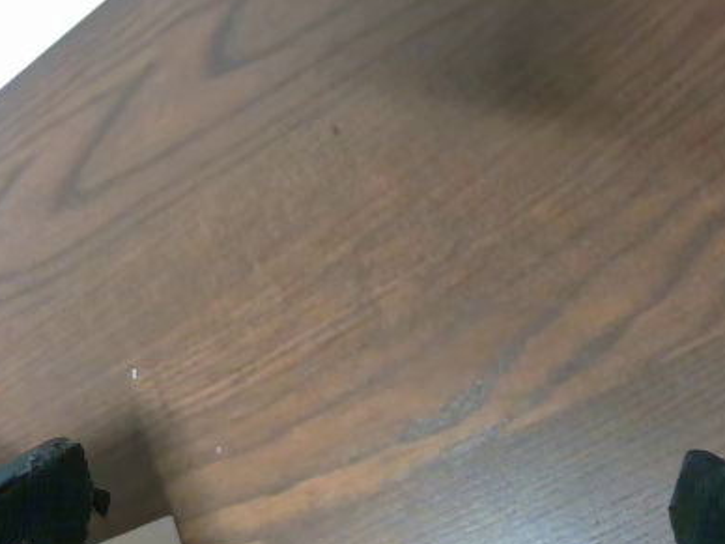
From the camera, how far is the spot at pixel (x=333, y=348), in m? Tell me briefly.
The spot at pixel (x=333, y=348) sits 0.312 metres from the camera.
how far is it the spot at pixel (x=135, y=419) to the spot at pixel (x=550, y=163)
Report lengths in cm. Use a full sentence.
The distance separating the spot at pixel (x=135, y=419) and the spot at pixel (x=550, y=163) is roughly 27.0 centimetres.
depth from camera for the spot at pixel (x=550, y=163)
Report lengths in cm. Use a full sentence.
From the lens, the spot at pixel (x=550, y=163) is about 27.9 centimetres away.
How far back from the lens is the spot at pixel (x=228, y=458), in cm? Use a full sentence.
The spot at pixel (x=228, y=458) appears at a camera distance of 32.9 centimetres.
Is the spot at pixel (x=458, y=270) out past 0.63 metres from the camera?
no
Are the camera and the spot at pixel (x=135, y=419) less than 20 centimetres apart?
no
